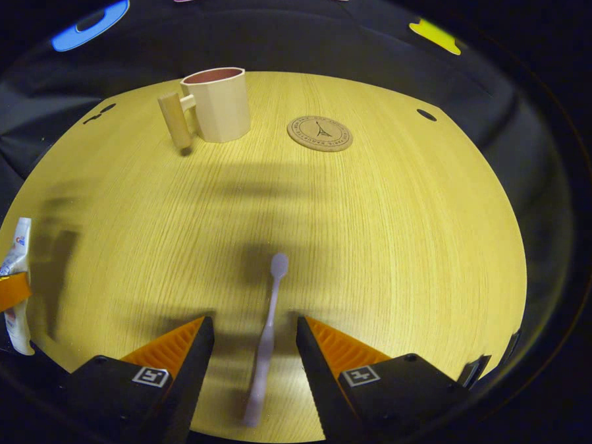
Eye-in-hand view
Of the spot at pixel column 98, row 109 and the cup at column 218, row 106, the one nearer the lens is the cup at column 218, row 106.
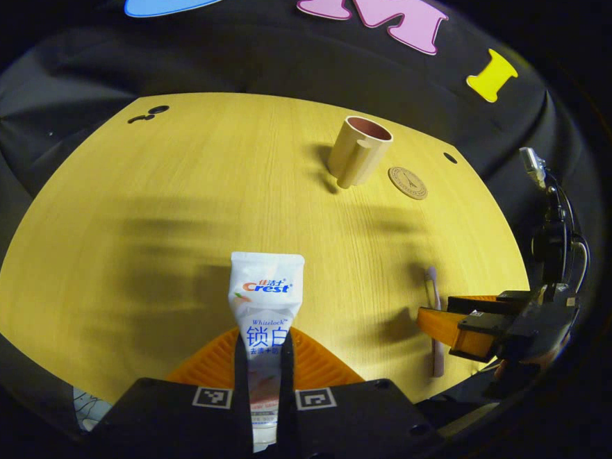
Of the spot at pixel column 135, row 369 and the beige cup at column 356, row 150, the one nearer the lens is the spot at pixel column 135, row 369.
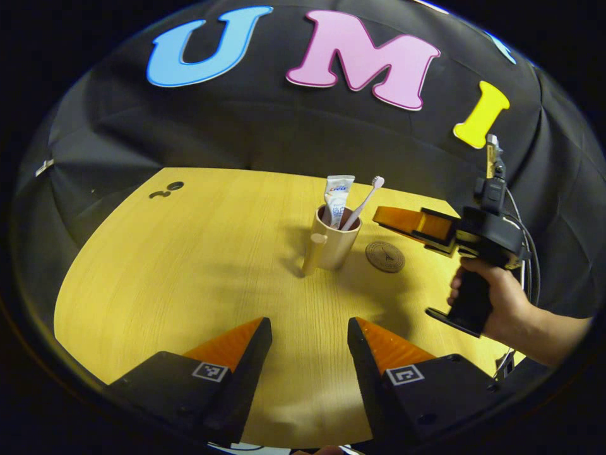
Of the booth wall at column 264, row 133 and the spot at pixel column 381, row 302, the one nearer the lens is the spot at pixel column 381, row 302.
